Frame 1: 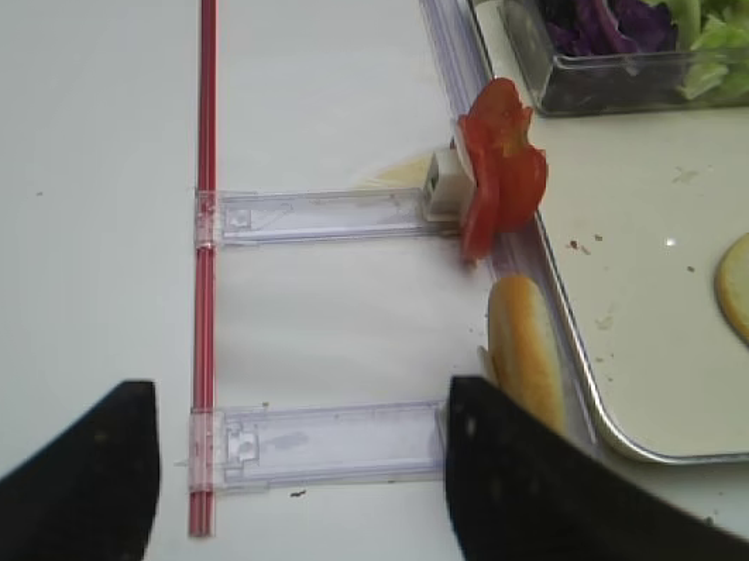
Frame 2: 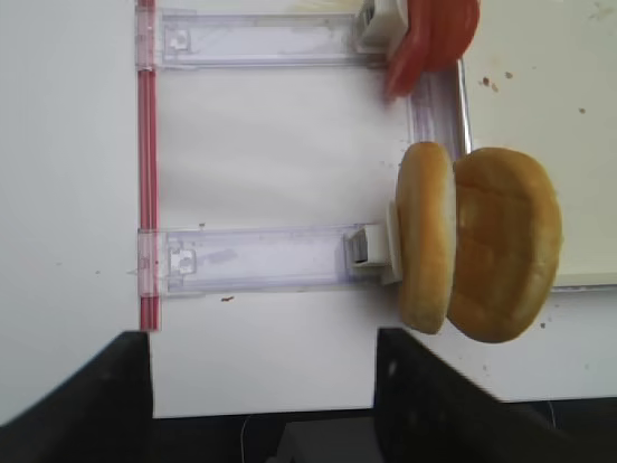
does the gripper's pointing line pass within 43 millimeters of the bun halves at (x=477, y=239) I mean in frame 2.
No
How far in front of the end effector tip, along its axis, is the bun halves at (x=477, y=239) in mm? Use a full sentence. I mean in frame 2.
The remaining forward travel before the fingers are even with the bun halves at (x=477, y=239) is 140 millimeters.
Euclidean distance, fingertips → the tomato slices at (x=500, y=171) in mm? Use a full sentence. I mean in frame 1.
The separation between the fingertips and the tomato slices at (x=500, y=171) measures 276 millimeters.
